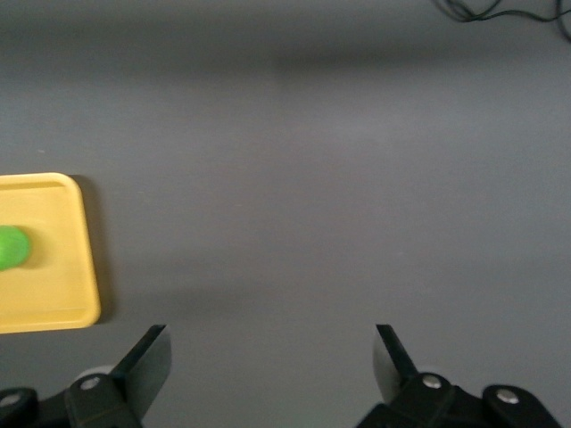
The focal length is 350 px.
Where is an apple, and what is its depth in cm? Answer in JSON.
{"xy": [12, 247], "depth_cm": 54.1}
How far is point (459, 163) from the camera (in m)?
0.576
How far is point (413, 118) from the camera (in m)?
0.562
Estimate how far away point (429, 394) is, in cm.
9.8
